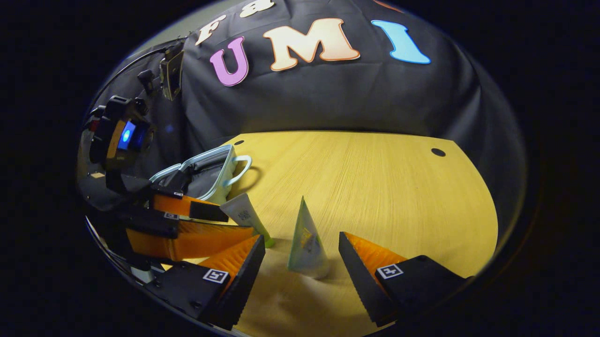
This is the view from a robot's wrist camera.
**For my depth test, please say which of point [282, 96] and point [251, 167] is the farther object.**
Point [282, 96].

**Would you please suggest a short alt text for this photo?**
Robot grippers over a wooden table

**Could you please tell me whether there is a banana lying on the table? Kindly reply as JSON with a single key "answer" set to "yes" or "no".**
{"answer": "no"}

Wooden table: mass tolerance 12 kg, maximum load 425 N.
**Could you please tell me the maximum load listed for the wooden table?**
425 N

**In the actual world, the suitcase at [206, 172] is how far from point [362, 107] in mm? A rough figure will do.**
Approximately 690 millimeters.

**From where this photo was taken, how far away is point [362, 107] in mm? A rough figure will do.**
Close to 519 millimeters.

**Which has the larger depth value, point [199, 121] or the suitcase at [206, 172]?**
Point [199, 121] is farther.

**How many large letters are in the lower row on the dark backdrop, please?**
Three letters

